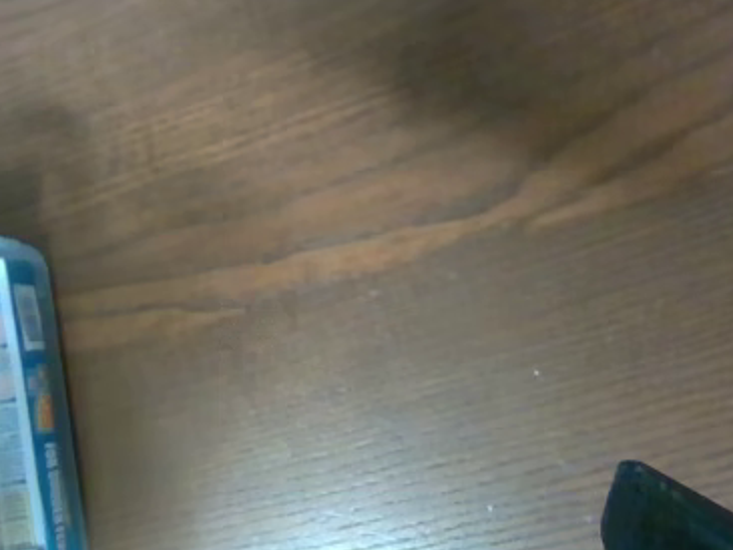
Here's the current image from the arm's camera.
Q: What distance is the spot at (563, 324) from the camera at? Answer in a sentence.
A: It's about 0.298 meters away.
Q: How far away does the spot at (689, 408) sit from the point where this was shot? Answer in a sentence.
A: That's 0.289 meters.
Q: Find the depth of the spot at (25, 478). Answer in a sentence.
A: I'd estimate 0.288 meters.
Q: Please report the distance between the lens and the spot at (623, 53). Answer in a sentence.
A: Its depth is about 0.306 meters.
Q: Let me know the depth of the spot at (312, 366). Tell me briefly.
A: Looks like 0.309 meters.
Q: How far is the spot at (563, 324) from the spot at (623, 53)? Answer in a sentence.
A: The distance is about 0.124 meters.
